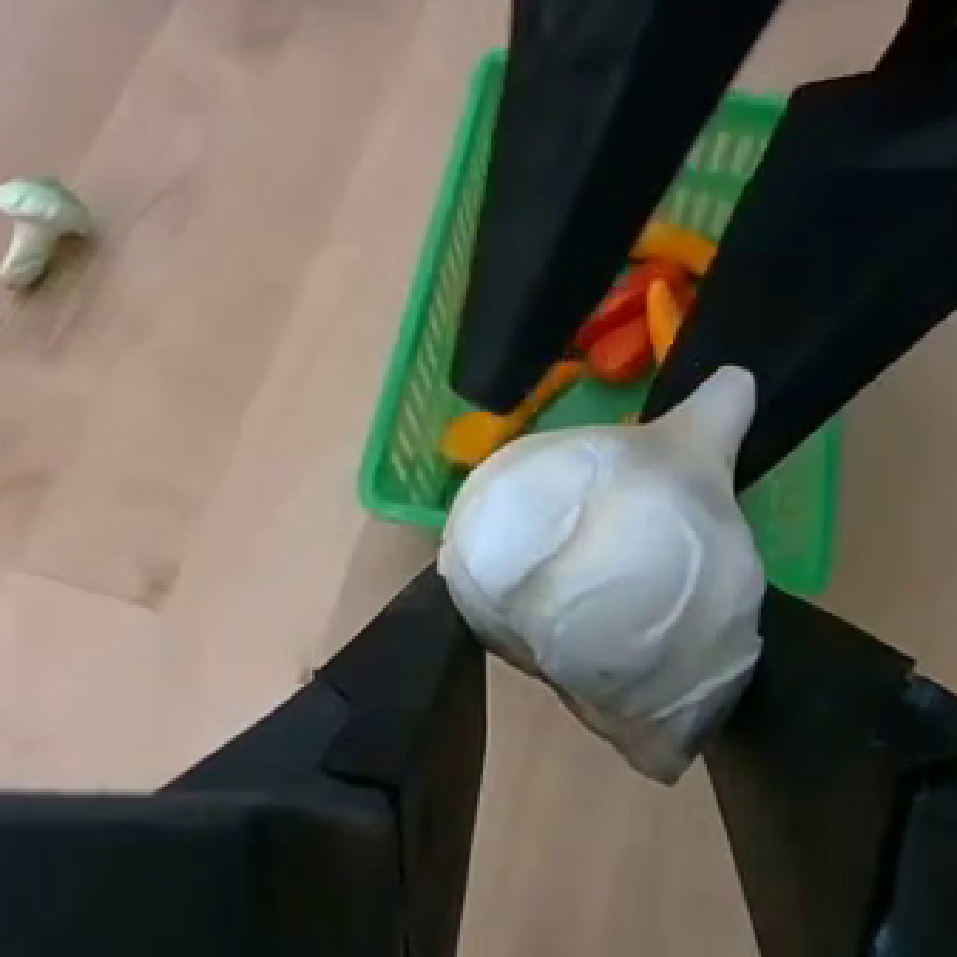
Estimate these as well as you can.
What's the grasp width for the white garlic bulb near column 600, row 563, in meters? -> 0.027 m.
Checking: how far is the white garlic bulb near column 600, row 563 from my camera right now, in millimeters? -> 76 mm.
